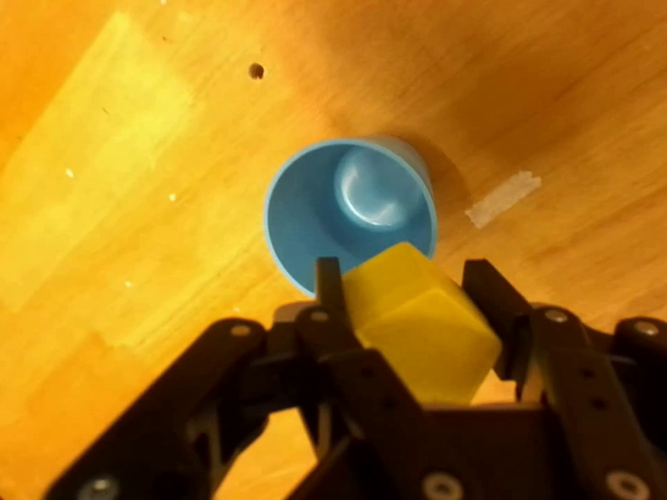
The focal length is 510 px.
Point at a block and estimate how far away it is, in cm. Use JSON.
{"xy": [425, 327], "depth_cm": 13.8}
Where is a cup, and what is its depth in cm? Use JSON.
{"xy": [317, 208], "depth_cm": 27.4}
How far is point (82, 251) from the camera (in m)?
0.38
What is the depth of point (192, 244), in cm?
34.5
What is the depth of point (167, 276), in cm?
36.2
